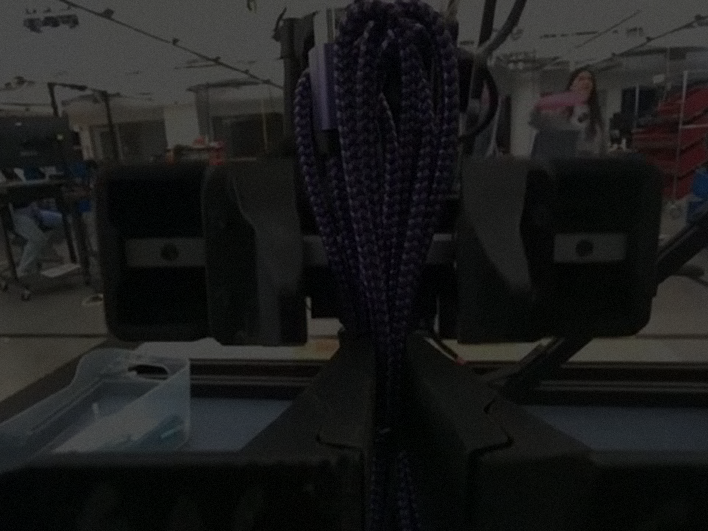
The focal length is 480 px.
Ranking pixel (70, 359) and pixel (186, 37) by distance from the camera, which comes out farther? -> Pixel (186, 37).
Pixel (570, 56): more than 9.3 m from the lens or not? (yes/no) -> No.
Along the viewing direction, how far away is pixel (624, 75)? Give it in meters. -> About 4.2 m.
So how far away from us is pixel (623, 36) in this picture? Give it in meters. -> About 4.2 m.
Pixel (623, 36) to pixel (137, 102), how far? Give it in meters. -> About 4.4 m.
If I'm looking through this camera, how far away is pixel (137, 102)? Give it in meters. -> About 4.4 m.
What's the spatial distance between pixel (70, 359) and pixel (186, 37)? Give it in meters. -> About 3.1 m.
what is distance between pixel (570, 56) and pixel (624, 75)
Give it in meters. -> About 0.5 m.
